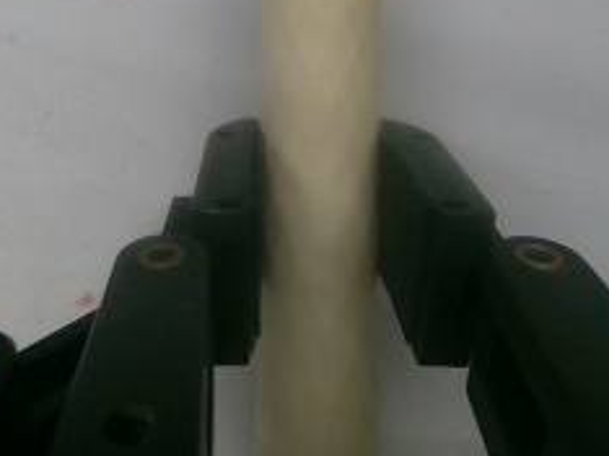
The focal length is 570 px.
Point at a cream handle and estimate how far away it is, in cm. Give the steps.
Pixel: (320, 37)
Endpoints: (264, 155), (373, 155)
Size in pixels = 373 - 264 = 109 px
Actual size ≈ 1.8 cm
Distance = focal length · actual size / size in pixels = 570 · 1.8 / 109 = 9.4 cm
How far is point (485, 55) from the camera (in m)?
0.138
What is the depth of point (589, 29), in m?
0.139
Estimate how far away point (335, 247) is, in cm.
9.0
